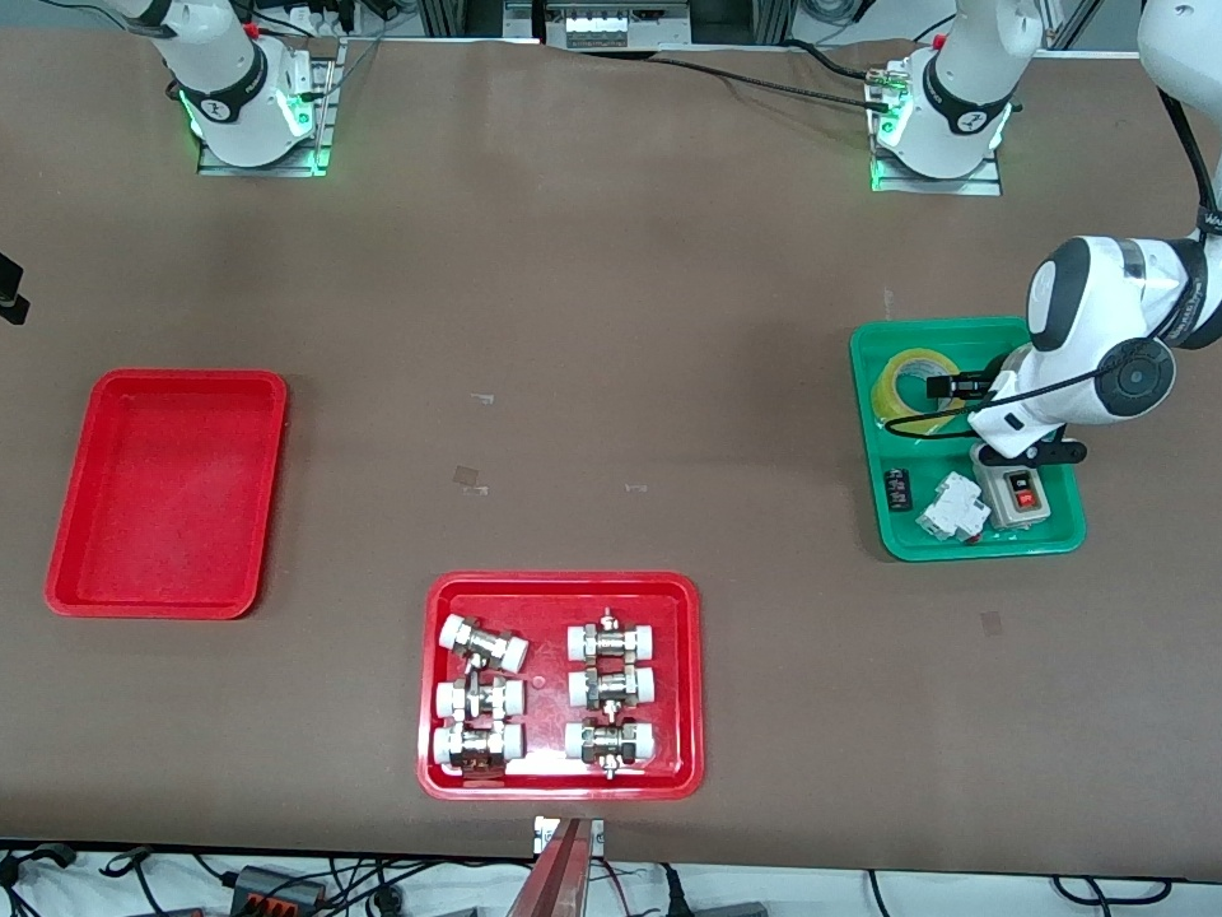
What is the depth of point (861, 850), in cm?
96.3
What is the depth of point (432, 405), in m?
1.14
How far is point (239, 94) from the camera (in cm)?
116.3
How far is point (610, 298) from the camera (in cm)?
119.7
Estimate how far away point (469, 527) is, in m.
1.09
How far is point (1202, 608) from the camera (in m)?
1.05
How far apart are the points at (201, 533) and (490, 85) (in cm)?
80.0
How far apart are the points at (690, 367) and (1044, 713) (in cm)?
62.1
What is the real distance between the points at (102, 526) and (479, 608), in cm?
50.8
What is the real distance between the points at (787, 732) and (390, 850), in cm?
48.8
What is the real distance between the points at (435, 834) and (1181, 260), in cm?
96.6
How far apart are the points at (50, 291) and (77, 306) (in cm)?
5.5
